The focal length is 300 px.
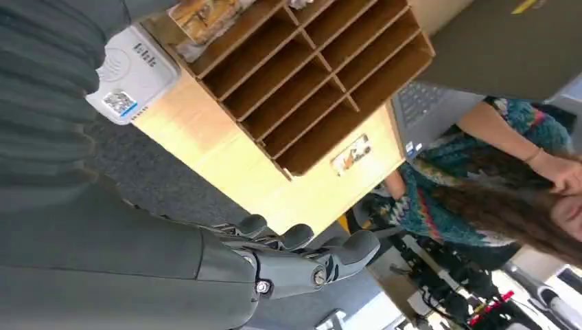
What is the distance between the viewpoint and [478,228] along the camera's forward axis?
2.926 feet

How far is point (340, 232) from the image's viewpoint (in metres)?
2.346

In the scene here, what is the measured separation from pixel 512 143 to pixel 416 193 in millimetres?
310

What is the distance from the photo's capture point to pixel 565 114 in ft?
8.369

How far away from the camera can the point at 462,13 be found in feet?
1.616

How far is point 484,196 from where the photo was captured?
2.782 ft

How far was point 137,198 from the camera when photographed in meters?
1.273

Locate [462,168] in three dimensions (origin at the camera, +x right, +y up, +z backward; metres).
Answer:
(0.516, -0.005, -0.886)

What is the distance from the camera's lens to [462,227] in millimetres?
914

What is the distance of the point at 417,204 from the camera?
3.171 ft

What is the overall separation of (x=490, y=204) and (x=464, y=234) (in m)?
0.132

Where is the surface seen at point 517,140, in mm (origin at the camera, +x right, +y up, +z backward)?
(565, 66, -733)

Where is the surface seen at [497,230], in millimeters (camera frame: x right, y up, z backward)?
(594, -182, -846)

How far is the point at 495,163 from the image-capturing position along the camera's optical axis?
2.752ft
